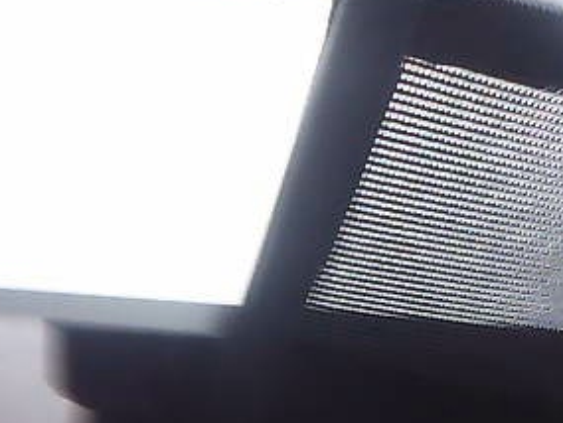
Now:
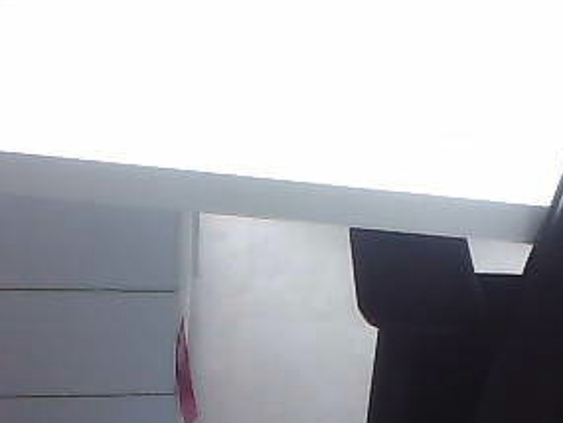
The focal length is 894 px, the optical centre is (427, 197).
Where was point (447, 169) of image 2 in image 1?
[139, 253]
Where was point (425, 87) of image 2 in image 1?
[129, 165]
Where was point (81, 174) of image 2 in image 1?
out of view
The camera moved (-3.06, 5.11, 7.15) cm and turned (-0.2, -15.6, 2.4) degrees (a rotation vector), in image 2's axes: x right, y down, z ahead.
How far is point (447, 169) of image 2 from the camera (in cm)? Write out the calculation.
Same point in image 1: (139, 253)
Lens distortion: small
Without the rotation = (139, 253) rotated by (0.2, 15.6, -2.4) degrees = (394, 254)
Disparity in y = 254 - 169 = 85 px
Pixels from centre = 254 - 197 = 57 px
Depth = (focal length * move down - pixels from centre * move ahead) / disparity = (894 * 5.11 - 57 * 7.15) / 85 = (4568.34 - 407.55) / 85 = 4160.79 / 85 = 49.0 cm
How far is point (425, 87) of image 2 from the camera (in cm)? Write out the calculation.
Same point in image 1: (129, 165)
Lens distortion: small
Without the rotation = (129, 165) rotated by (0.2, 15.6, -2.4) degrees = (382, 170)
Disparity in y = 170 - 87 = 83 px
Pixels from centre = 170 - 197 = -27 px
Depth = (focal length * move down - pixels from centre * move ahead) / disparity = (894 * 5.11 - (-27) * 7.15) / 83 = (4568.34 - (-193.05)) / 83 = 4761.39 / 83 = 57.4 cm
